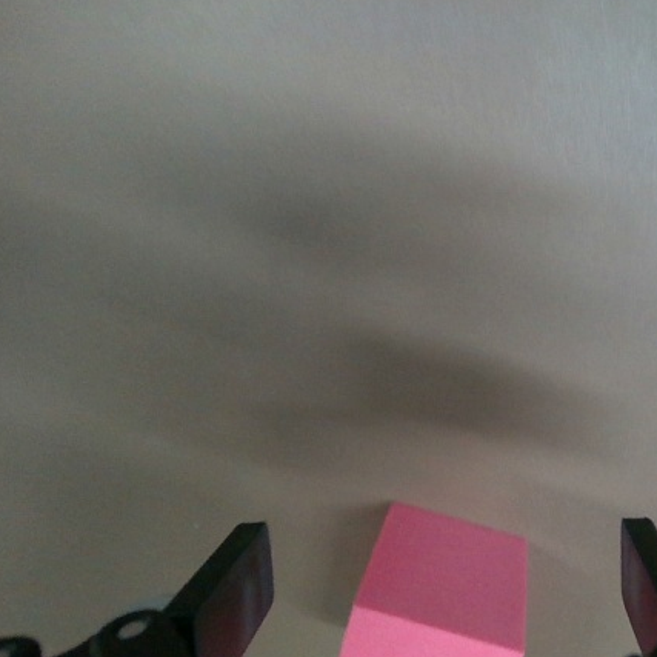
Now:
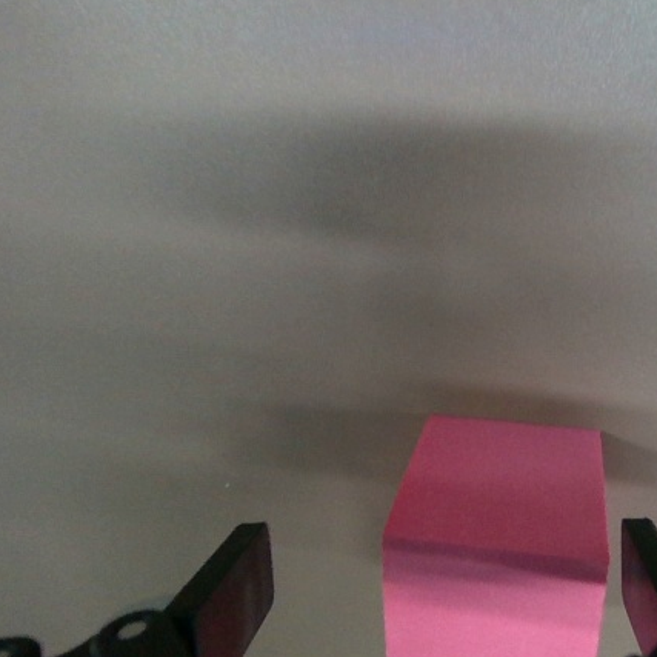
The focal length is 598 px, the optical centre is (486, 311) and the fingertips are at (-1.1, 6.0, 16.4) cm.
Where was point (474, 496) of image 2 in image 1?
[427, 582]
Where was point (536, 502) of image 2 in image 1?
[473, 595]
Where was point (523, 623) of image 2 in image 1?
out of view
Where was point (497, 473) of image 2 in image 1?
[445, 564]
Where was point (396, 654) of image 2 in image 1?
out of view
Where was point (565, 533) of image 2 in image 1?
[496, 620]
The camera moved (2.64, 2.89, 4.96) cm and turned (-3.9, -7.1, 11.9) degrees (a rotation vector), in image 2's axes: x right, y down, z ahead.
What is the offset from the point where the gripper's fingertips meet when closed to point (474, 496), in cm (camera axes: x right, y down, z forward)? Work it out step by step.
Match in image 1: (427, 582)
Lens distortion: small
With the camera's turn undone = (427, 582) rotated by (3.9, 7.1, -11.9) degrees = (553, 533)
Parallax in x = 553 - 474 = 79 px
Pixels from centre = 553 - 486 = 67 px
Depth = (focal length * move right - pixels from centre * move ahead) / parallax = (598 * 2.64 - 67 * 4.96) / 79 = (1578.72 - 332.32) / 79 = 1246.4 / 79 = 15.8 cm
Right of the camera = (x - centre x) * depth / focal length = (474 - 486) * 15.8 / 598 = -0.3 cm
Down from the camera = (y - centre y) * depth / focal length = (496 - 311) * 15.8 / 598 = 4.9 cm
From the fingertips = (right, down, depth) - fingertips = (-0.3, 4.9, 15.8) - (-1.1, 6.0, 16.4) = (0.8, -1.1, -0.6) cm
Between the fingers? maybe
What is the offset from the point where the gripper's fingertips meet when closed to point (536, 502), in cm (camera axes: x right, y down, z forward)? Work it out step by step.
Match in image 1: (473, 595)
Lens distortion: small
With the camera's turn undone = (473, 595) rotated by (3.9, 7.1, -11.9) degrees = (600, 539)
Parallax in x = 600 - 536 = 64 px
Pixels from centre = 600 - 486 = 114 px
Depth = (focal length * move right - pixels from centre * move ahead) / parallax = (598 * 2.64 - 114 * 4.96) / 64 = (1578.72 - 565.44) / 64 = 1013.28 / 64 = 15.8 cm
Right of the camera = (x - centre x) * depth / focal length = (536 - 486) * 15.8 / 598 = 1.3 cm
Down from the camera = (y - centre y) * depth / focal length = (502 - 311) * 15.8 / 598 = 5.0 cm
From the fingertips = (right, down, depth) - fingertips = (1.3, 5.0, 15.8) - (-1.1, 6.0, 16.4) = (2.4, -1.0, -0.6) cm
Between the fingers? maybe
